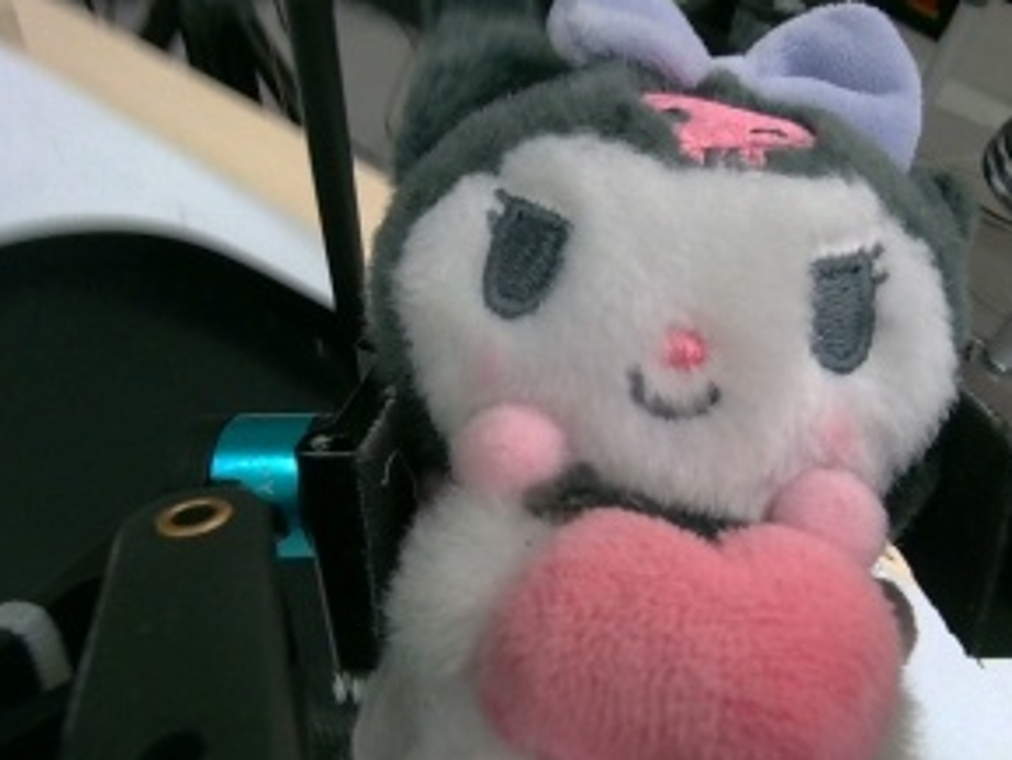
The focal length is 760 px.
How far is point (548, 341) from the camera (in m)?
0.08
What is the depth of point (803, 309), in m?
0.08
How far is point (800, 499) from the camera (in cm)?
7.7
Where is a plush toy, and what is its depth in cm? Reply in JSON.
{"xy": [663, 288], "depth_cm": 7.7}
